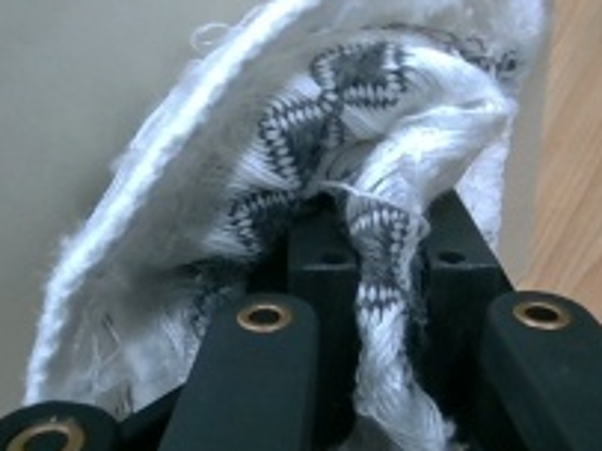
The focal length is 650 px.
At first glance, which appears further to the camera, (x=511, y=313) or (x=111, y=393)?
(x=111, y=393)

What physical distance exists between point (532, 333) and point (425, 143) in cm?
3.1

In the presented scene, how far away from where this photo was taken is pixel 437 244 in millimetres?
88

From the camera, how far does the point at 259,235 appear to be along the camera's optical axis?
0.315ft

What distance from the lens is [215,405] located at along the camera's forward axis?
0.062 m

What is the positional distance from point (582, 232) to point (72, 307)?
6.99 inches

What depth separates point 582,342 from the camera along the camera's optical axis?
0.235 ft

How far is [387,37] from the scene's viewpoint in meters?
0.093

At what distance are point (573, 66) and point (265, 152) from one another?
221 millimetres

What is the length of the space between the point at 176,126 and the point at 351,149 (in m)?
0.025

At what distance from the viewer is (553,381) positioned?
65mm

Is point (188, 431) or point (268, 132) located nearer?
point (188, 431)

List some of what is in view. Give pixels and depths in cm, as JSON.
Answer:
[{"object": "white woven cloth", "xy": [366, 161], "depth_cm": 9.3}]

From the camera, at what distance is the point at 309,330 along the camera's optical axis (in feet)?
0.245

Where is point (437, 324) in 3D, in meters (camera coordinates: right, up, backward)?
(0.018, -0.013, -0.084)

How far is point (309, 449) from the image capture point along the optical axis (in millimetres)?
58

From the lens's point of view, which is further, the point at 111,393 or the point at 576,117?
the point at 576,117

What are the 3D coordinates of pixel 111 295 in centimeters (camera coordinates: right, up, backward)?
(-2.8, -1.0, -9.7)
